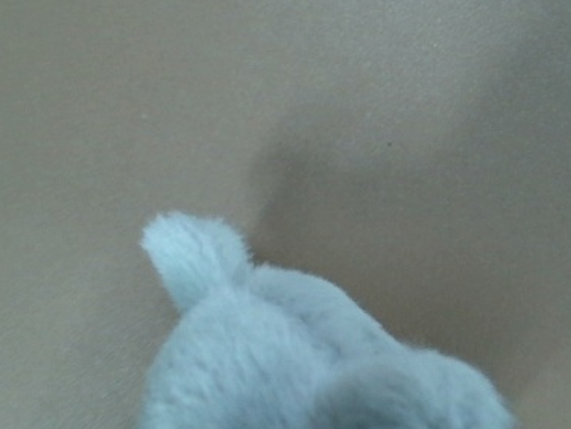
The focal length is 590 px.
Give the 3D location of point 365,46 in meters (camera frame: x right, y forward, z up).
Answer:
(0.023, 0.169, 0.049)

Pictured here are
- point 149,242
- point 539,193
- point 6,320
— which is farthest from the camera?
point 6,320

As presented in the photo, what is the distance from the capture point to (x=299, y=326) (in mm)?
117

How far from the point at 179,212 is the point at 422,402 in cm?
10.4

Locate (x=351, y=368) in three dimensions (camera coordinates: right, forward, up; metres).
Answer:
(0.012, 0.104, -0.027)

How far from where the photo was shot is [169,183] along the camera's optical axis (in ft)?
0.587

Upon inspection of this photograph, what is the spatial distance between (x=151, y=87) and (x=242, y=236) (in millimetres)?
52

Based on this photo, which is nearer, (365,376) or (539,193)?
(365,376)

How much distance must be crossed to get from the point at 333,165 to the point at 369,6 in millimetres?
47

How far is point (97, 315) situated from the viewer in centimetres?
18.5

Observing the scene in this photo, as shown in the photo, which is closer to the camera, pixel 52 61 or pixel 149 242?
pixel 149 242

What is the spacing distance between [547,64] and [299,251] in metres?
0.090

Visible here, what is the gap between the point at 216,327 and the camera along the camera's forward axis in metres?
0.112

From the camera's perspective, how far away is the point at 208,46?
0.174m

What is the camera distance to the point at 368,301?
6.88 inches

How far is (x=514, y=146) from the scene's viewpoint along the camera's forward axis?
6.54 inches

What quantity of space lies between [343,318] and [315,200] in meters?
0.055

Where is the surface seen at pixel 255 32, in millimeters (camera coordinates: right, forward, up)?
(-8, 172, 53)

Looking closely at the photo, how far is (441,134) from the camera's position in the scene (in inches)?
6.63

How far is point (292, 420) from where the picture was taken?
9.8 cm

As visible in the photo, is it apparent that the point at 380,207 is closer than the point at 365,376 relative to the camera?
No

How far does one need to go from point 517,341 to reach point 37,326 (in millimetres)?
147

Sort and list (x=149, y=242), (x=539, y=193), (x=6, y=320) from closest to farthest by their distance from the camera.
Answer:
(x=149, y=242) < (x=539, y=193) < (x=6, y=320)
